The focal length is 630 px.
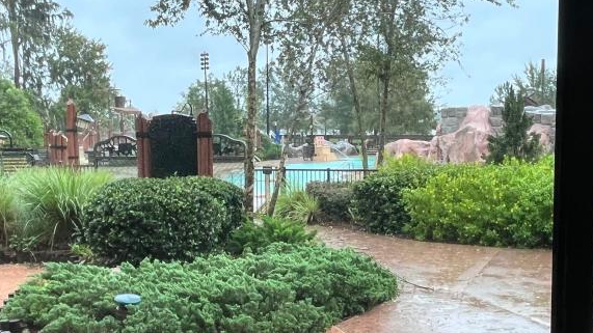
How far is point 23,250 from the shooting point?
6627 mm

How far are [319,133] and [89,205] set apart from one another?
816 inches

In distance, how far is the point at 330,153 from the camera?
23.1m

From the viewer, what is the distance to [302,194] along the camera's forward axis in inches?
394

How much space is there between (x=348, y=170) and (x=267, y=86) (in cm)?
348

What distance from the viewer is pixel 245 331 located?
380 centimetres

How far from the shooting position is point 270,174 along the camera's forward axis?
1102 centimetres

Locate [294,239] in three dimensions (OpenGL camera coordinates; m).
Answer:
(-0.02, -0.73, -6.33)

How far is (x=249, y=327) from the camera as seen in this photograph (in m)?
3.77

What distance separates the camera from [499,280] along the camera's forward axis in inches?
221

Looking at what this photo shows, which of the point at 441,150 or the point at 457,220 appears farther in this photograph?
the point at 441,150

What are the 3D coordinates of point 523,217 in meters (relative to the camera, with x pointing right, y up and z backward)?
(2.67, -0.59, -7.22)

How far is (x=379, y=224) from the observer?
8.79 metres

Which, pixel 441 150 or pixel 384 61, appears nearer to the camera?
pixel 384 61

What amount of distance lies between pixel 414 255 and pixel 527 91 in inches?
150

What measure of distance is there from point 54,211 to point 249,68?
10.2ft

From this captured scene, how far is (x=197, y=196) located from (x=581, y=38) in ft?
18.4

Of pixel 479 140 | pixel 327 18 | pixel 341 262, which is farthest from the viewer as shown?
pixel 479 140

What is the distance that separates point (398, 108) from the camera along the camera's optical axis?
669 inches

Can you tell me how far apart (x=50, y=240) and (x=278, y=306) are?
11.8 ft

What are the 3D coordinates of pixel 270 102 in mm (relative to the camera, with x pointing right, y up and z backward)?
(-665, 1670, -16693)

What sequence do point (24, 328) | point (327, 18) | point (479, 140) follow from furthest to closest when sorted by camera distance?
point (479, 140) > point (327, 18) > point (24, 328)

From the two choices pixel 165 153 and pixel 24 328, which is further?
pixel 165 153
